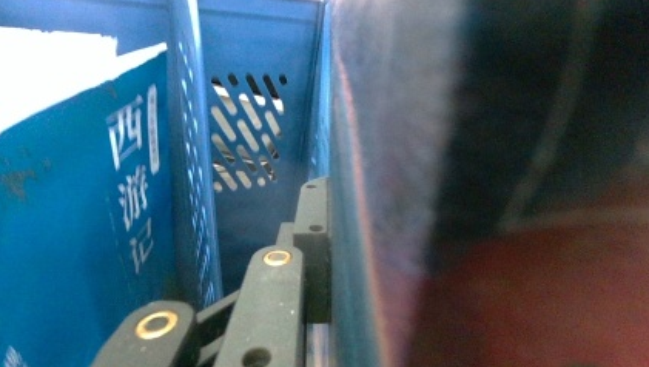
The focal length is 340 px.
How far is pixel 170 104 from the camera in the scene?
176 millimetres

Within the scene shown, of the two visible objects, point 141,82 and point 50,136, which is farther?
point 141,82

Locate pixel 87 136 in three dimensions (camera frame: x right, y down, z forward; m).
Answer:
(-0.067, -0.013, 0.095)

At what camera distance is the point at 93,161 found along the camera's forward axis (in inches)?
4.69

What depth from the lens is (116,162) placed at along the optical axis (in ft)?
0.444

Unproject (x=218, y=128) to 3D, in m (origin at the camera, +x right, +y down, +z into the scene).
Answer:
(-0.071, -0.036, 0.222)

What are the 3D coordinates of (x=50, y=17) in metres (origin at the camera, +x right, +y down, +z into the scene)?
(-0.121, -0.073, 0.147)

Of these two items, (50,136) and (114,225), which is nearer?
(50,136)

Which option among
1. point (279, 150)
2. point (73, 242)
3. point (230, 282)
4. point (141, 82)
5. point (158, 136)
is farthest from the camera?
point (230, 282)

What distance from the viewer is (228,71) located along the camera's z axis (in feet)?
0.662

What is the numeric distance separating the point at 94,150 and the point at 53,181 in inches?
0.88

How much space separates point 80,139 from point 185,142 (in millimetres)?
100

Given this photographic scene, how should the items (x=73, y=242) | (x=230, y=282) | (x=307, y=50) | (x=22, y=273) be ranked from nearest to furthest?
(x=22, y=273) < (x=73, y=242) < (x=307, y=50) < (x=230, y=282)

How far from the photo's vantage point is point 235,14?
0.609 ft

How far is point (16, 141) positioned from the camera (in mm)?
83

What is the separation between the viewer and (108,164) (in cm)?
13.0

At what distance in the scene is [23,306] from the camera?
0.300ft

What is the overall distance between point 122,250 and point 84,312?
33 millimetres

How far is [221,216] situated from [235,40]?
5.24 inches

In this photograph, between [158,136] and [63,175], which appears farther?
[158,136]

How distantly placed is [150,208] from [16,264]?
0.089 m

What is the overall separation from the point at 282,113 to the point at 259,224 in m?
0.100

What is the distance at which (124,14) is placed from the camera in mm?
158
